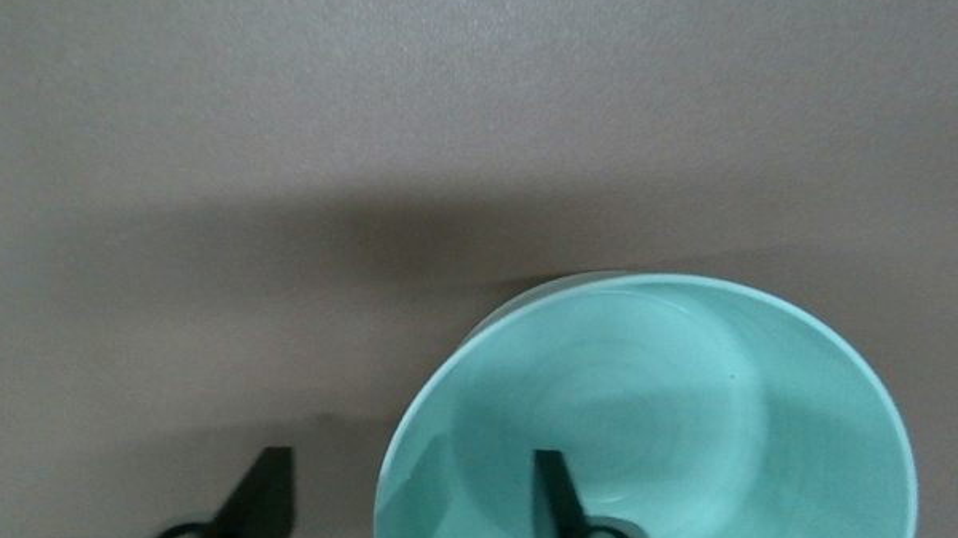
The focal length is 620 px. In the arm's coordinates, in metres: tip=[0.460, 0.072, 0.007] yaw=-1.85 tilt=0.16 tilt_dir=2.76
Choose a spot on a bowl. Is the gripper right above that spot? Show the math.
Bowl: at (685, 412)
Going straight down, the gripper lands at: (413, 477)
Error right in the image ≈ 0.078 m
Error up in the image ≈ 0.009 m
Image right, in the arm's axes = (cos(yaw), sin(yaw)) = (cos(-1.85), sin(-1.85)) = (-0.276, -0.961)
Image up, in the arm's axes = (-sin(yaw), cos(yaw)) = (0.961, -0.276)
Move = error right · image right + error up · image up = 0.078 · (-0.276, -0.961) + 0.009 · (0.961, -0.276) = (-0.013, -0.077) m
Goal = tip + move = (0.460, 0.072) + (-0.013, -0.077) = (0.447, -0.005) m
Length of the move = √((-0.013)² + (-0.077)²) = 0.078 m
Lined up (within 0.02 m)? 0.078 ≥ 0.02, so no
